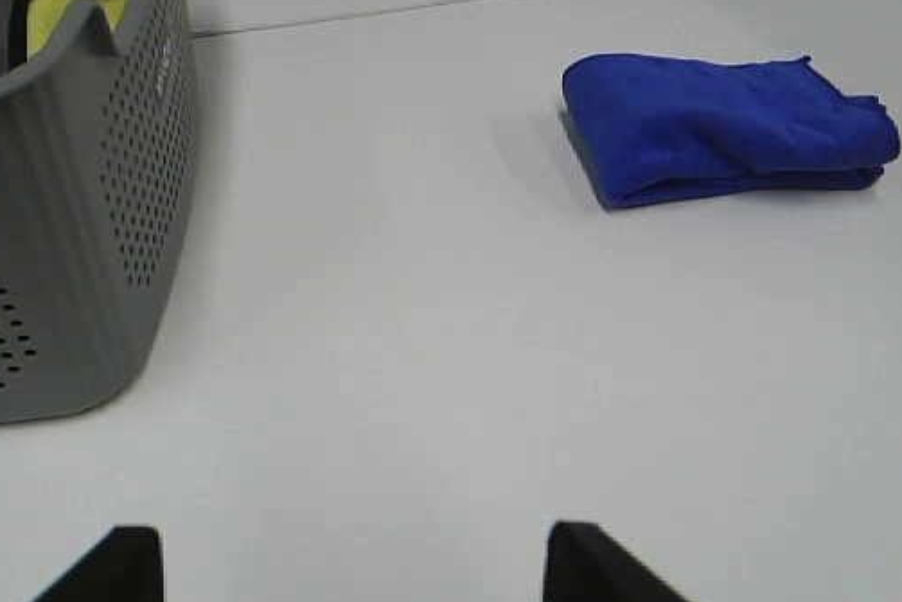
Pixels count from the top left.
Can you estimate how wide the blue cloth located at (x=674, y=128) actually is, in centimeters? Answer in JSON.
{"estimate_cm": 8.1}

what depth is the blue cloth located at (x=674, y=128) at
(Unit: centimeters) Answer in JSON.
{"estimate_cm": 52.6}

